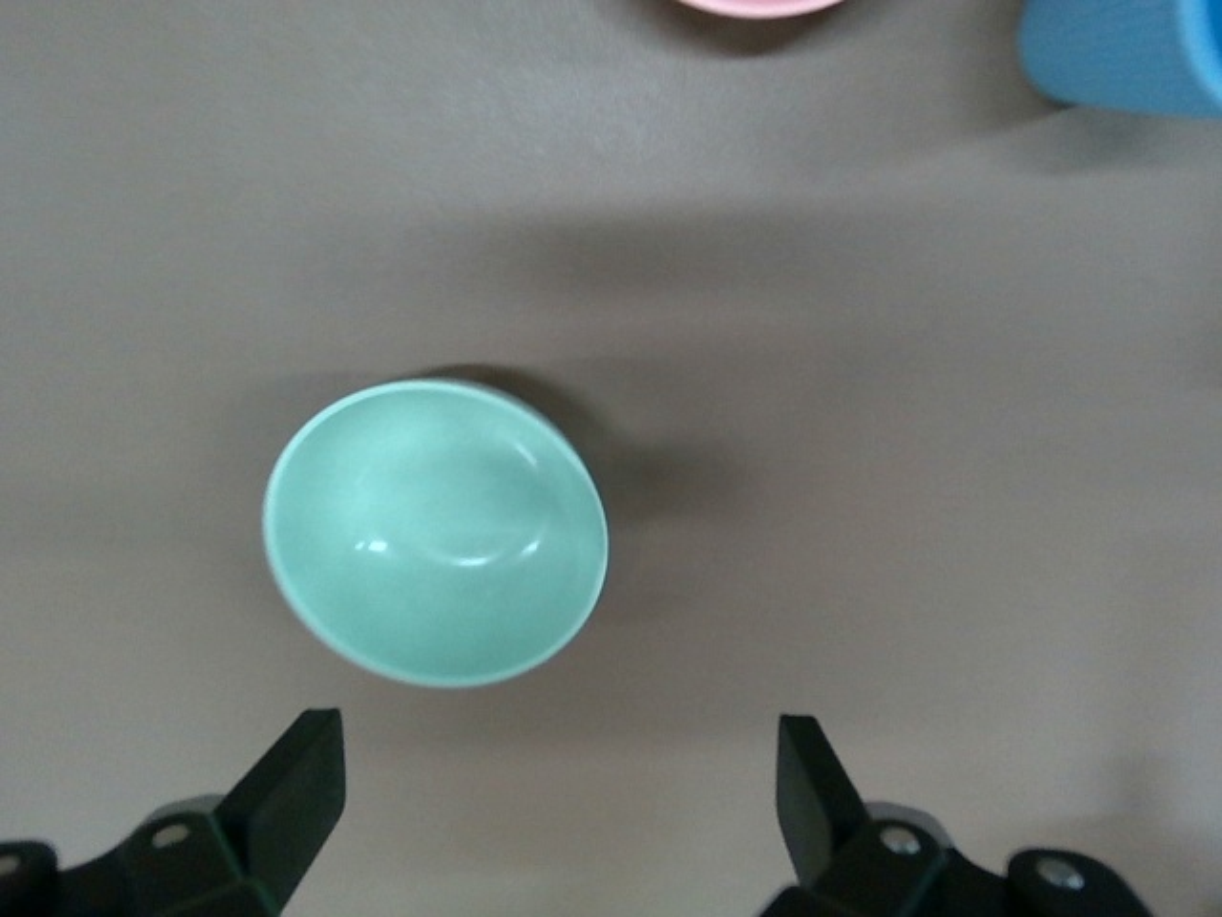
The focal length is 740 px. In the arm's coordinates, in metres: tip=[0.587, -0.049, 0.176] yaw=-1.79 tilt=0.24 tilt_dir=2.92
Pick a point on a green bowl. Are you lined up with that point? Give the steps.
Green bowl: at (438, 533)
Spot straight below the gripper: (584, 480)
Offset right in the picture ≈ -0.068 m
Offset up in the picture ≈ -0.035 m
Picture right, in the arm's axes = (cos(yaw), sin(yaw)) = (cos(-1.79), sin(-1.79)) = (-0.217, -0.976)
Picture up, in the arm's axes = (-sin(yaw), cos(yaw)) = (0.976, -0.217)
Move = offset right × picture right + offset up × picture up = -0.068 × (-0.217, -0.976) + (-0.035) × (0.976, -0.217) = (-0.019, 0.074) m
Target = tip + move = (0.587, -0.049) + (-0.019, 0.074) = (0.568, 0.025) m
Length of the move = √((-0.019)² + 0.074²) = 0.076 m
Lined up (within 0.02 m)? 0.076 ≥ 0.02, so no
